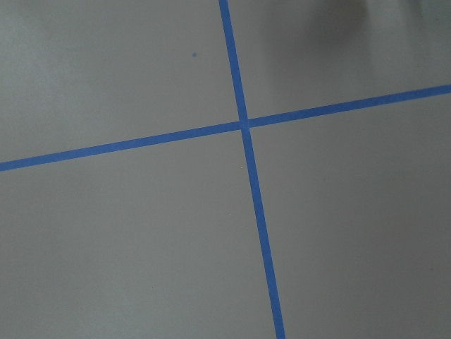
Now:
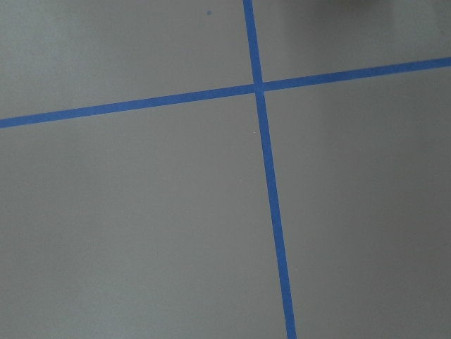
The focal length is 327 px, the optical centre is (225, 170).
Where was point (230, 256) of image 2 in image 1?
[223, 288]
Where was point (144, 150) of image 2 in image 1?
[136, 188]
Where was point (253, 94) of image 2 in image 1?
[239, 131]
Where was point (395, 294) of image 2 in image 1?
[384, 320]
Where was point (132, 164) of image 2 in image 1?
[125, 201]
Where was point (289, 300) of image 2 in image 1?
[281, 329]
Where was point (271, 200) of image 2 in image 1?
[260, 232]
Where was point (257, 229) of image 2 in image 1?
[248, 260]
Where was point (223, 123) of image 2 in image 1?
[212, 160]
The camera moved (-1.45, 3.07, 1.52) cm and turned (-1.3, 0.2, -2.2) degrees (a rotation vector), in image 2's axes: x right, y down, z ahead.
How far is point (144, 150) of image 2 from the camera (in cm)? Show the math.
In image 1: (136, 188)
Lens distortion: small
Corrected for the turn = (136, 188) rotated by (1.3, -0.2, 2.2) degrees = (134, 177)
Shift in y = 177 - 150 = 27 px
Pixels from centre = 177 - 170 = 7 px
Depth = (focal length × move down - pixels from centre × move ahead) / shift = (327 × 3.07 - 7 × 1.52) / 27 = (1003.89 - 10.64) / 27 = 993.25 / 27 = 36.8 cm
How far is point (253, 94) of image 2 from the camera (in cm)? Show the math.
In image 1: (239, 131)
Lens distortion: small
Corrected for the turn = (239, 131) rotated by (1.3, -0.2, 2.2) degrees = (240, 124)
Shift in y = 124 - 94 = 30 px
Pixels from centre = 124 - 170 = -46 px
Depth = (focal length × move down - pixels from centre × move ahead) / shift = (327 × 3.07 - (-46) × 1.52) / 30 = (1003.89 - (-69.92)) / 30 = 1073.81 / 30 = 35.8 cm
